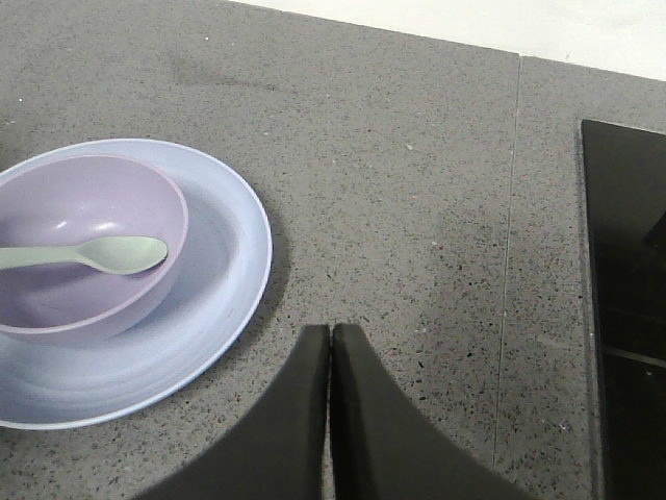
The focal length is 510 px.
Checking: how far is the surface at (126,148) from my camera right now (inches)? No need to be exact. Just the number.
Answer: 16
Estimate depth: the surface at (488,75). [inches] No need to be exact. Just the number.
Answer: 21
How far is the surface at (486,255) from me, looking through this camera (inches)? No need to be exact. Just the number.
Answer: 15
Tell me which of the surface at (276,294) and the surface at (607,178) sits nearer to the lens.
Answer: surface at (276,294)
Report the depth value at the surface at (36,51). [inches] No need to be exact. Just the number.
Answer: 21
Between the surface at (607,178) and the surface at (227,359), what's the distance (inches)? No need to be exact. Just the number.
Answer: 14
